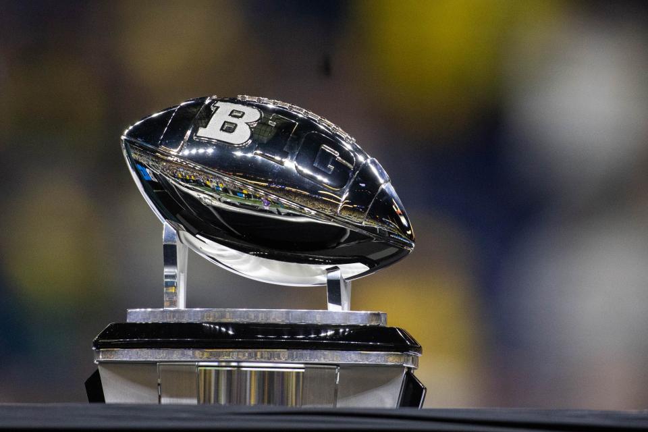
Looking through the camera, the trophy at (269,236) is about 1.03 metres away.
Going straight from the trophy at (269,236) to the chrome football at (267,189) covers 0.05 metres.
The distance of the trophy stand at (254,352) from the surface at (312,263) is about 0.12 metres.
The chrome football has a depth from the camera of 1.00 metres.
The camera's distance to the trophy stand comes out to 0.98 metres.
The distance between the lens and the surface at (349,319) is 1.02 metres.
